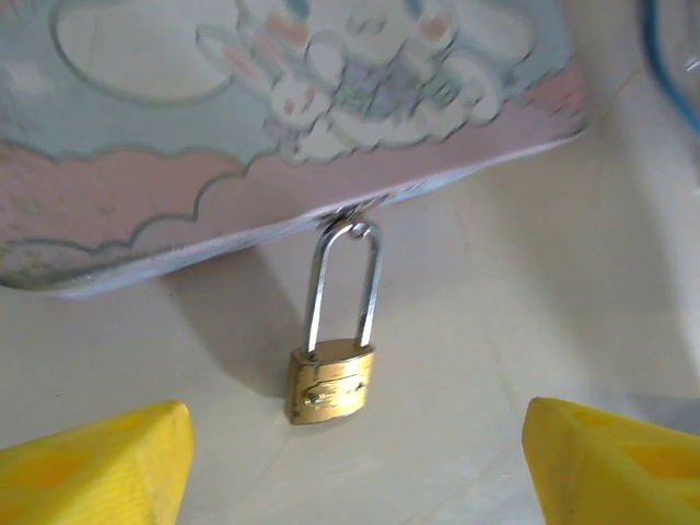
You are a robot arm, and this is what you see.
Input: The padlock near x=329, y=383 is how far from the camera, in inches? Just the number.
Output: 5.7
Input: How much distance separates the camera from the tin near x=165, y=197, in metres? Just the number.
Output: 0.075
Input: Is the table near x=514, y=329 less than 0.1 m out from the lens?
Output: No.
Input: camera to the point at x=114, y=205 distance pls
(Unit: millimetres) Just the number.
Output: 70
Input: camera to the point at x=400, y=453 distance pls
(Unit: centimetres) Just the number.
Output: 17.6
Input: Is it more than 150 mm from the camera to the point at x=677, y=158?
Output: Yes.
